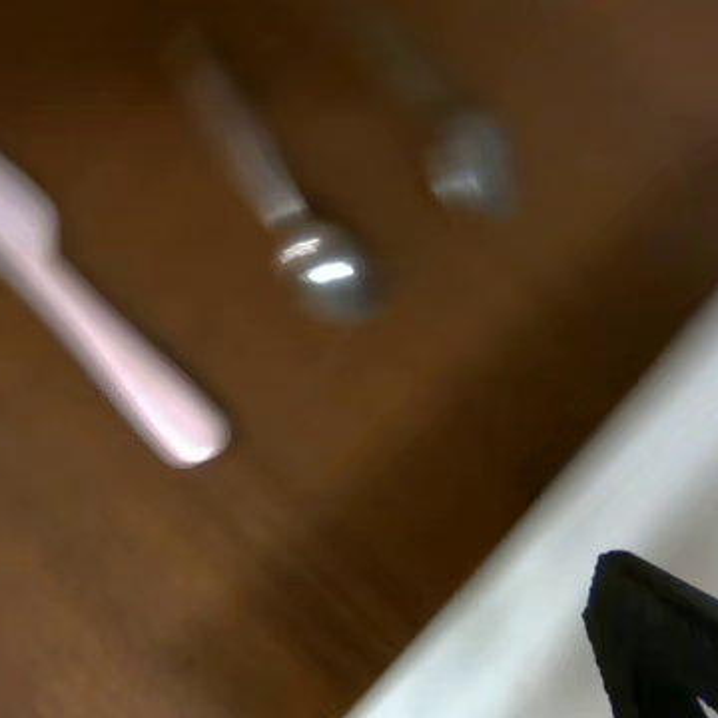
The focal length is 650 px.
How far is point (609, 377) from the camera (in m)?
0.260
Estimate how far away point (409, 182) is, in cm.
26.3
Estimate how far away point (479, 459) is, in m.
0.251
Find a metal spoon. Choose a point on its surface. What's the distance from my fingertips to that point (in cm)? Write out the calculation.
Where the fingertips would meet: pixel (282, 589), depth ≈ 9.5 cm
Metal spoon: pixel (320, 262), depth ≈ 25.5 cm
Ahead = object depth - fingertip depth = 25.5 - 9.5 = 16.0 cm
Right of the fingertips ≈ 1.3 cm
Down from the fingertips ≈ -7.2 cm
Straight-line distance = √(ahead² + right² + down²) = √(16.0² + 1.3² + (-7.2)²) = 17.6 cm
